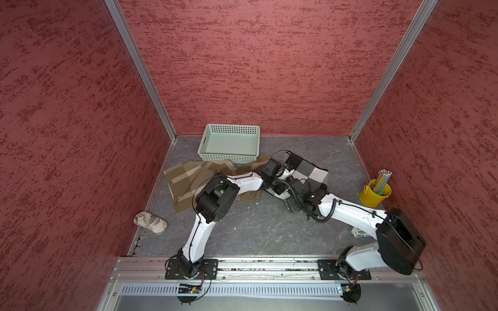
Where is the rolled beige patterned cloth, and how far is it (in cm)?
(157, 225), 83.8 cm
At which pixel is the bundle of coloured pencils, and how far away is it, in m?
(383, 175), 0.847 m
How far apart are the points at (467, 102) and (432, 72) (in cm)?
18.8
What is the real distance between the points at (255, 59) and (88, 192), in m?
0.838
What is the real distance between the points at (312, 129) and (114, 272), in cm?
123.3
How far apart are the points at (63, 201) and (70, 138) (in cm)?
18.8
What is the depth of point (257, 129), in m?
1.180
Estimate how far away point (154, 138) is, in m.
1.052
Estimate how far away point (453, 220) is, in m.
0.637
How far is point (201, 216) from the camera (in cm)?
58.0
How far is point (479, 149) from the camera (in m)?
0.565
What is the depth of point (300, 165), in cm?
107.5
